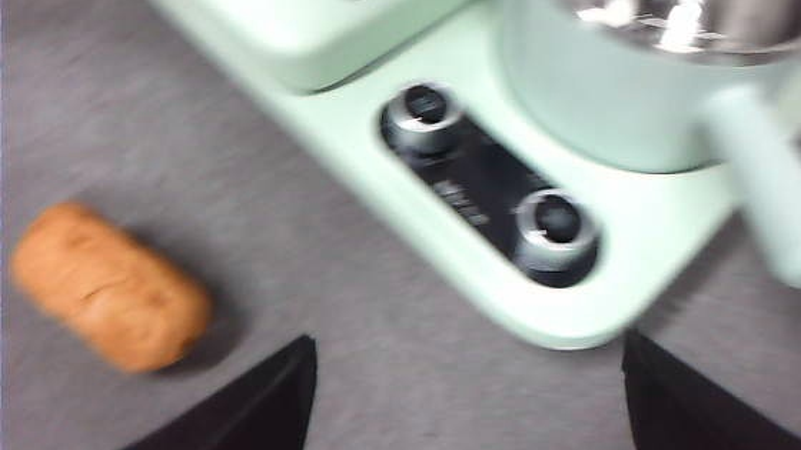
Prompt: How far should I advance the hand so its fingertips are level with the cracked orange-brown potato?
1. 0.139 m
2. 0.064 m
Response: 1

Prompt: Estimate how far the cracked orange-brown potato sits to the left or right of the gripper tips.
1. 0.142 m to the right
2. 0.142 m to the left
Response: 2

